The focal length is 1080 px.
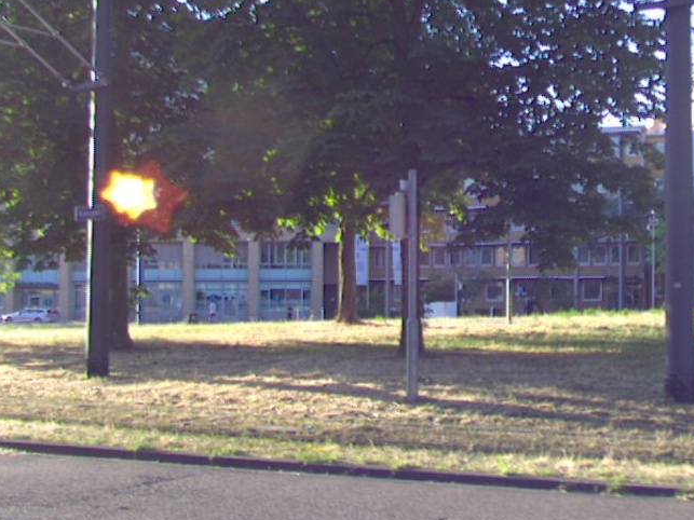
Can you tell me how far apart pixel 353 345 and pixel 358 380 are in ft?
28.7

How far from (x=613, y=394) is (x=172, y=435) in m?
5.78

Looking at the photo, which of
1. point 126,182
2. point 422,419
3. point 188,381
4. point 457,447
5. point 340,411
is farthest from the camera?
point 126,182

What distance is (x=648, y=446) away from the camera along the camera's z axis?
439 inches

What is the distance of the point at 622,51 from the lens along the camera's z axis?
56.7 ft

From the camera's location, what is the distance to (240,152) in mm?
19951

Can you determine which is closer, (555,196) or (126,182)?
(555,196)

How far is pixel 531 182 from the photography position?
18.6 m

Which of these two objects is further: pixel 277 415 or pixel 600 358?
pixel 600 358

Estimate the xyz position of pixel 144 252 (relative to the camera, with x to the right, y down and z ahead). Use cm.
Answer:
(-442, -14, 2511)

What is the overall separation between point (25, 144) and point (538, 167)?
12.0m

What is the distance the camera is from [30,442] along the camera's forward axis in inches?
481

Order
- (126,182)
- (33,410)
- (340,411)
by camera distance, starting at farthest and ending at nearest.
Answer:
(126,182) → (33,410) → (340,411)

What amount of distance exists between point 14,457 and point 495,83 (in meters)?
11.0

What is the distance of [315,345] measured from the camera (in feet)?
86.4

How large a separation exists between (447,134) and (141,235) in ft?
28.8

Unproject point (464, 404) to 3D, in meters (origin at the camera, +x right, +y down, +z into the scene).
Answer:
(1.60, 1.88, 14.33)

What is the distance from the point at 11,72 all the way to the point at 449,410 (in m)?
14.2

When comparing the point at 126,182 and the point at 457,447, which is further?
the point at 126,182

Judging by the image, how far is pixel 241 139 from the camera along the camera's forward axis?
20.3 metres

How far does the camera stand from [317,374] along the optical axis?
17944 millimetres

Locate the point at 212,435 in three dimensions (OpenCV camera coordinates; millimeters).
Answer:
(-1538, 2020, 13154)

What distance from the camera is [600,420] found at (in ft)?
42.3
